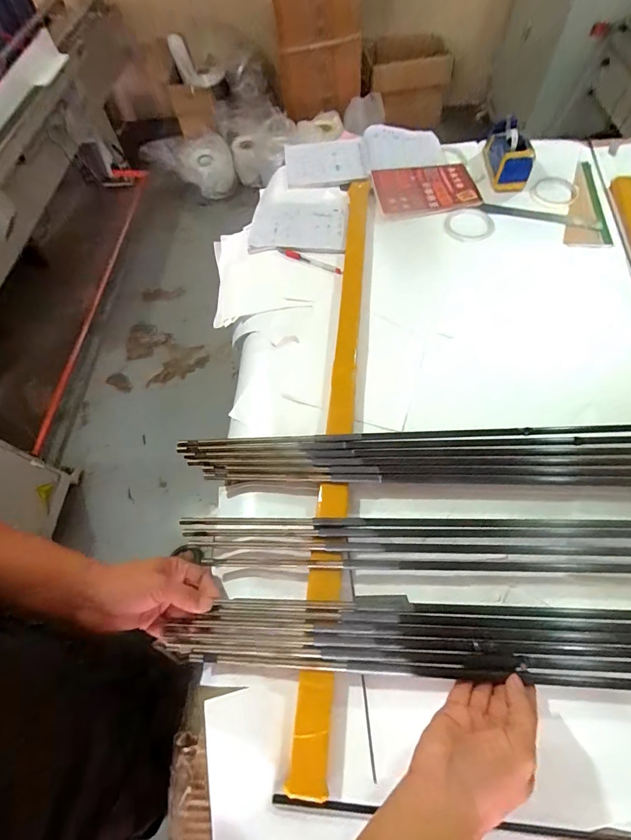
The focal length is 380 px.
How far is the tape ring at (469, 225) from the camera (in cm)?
72.4
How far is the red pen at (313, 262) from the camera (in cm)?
70.7
